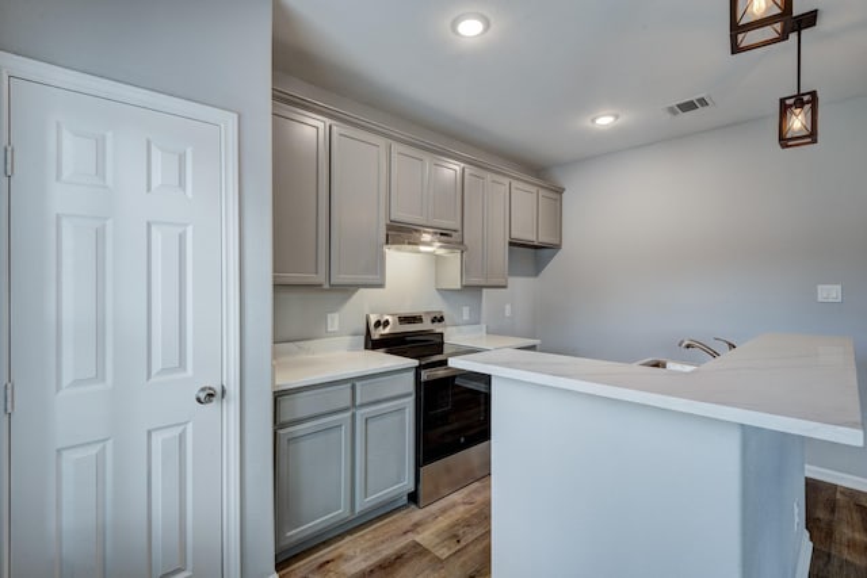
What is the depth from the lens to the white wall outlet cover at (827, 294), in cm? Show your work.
Opposite edges: (816, 293), (842, 293)
Physical size across the line of sight ≈ 17.5 cm
Apparent size = 842 − 816 = 26 px
Focal length ≈ 400 px
Depth = focal length × physical size / apparent size = 400 × 17.5 / 26 = 269.2 cm
